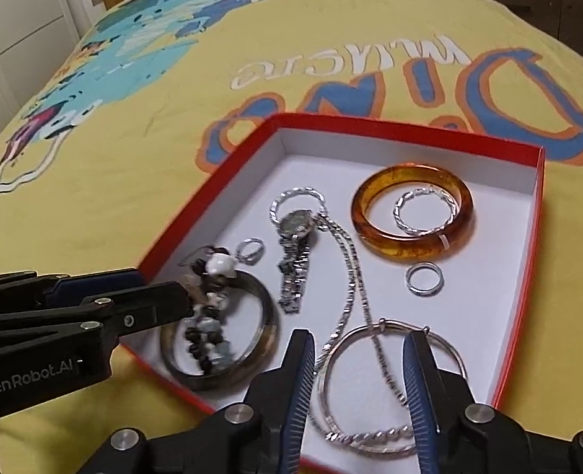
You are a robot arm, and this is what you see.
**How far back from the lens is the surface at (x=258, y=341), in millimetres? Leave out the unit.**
195

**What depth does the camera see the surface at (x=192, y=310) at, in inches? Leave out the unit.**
8.6

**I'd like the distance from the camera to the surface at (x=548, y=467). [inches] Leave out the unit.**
2.1

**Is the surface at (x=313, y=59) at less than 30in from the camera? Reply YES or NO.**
YES

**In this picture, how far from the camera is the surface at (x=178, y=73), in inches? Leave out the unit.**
21.3

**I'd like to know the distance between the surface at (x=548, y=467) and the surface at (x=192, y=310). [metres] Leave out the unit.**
0.198

